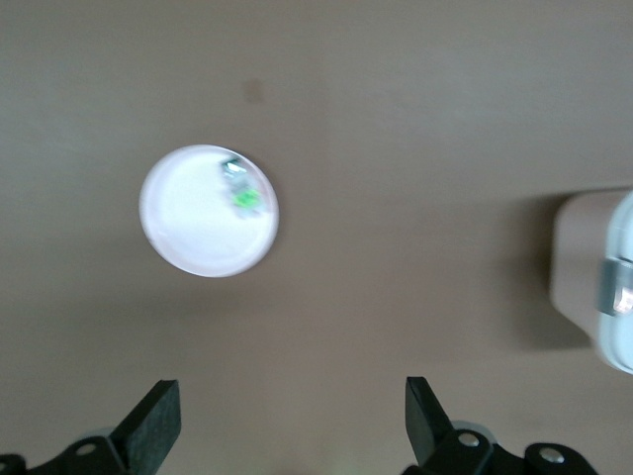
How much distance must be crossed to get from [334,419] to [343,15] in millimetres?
607

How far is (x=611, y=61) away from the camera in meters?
0.53

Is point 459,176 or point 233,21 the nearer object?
point 233,21

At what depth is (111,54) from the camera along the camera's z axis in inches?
19.89

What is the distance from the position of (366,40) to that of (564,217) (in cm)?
37.8

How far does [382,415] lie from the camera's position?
63.2 cm

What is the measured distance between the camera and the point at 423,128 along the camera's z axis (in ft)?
1.77

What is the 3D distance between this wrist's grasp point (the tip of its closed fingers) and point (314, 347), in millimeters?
450

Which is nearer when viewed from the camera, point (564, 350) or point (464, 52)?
point (464, 52)

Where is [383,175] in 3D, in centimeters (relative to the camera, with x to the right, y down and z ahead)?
(9.1, -9.5, 55.2)

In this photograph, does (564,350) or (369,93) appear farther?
(564,350)

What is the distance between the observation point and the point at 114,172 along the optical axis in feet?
1.76

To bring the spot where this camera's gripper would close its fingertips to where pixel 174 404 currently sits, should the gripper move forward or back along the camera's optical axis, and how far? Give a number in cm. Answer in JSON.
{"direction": "back", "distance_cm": 1.8}

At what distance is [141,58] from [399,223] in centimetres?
42.0

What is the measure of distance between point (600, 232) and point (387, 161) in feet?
0.91

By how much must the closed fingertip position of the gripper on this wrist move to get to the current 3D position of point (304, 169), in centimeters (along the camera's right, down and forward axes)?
(-1.2, -16.4, 38.1)

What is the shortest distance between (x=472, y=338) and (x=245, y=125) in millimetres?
476

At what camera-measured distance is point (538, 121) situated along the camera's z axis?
0.55 meters

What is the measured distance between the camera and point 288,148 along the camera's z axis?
1.767ft

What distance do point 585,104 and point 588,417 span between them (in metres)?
0.51

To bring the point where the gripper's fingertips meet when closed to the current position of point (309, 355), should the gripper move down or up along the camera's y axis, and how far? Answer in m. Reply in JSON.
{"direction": "down", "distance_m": 0.118}

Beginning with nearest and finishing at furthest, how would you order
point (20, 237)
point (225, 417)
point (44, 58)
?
point (44, 58) → point (20, 237) → point (225, 417)

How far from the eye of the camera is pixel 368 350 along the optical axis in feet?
1.99

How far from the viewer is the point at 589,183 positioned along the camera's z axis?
0.57 meters

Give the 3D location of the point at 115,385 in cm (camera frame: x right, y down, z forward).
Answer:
(-32.4, 22.8, 60.2)

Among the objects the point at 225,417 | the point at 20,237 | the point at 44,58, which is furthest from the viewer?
the point at 225,417

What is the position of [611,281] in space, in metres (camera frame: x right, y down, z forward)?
(0.334, 0.046, 0.434)
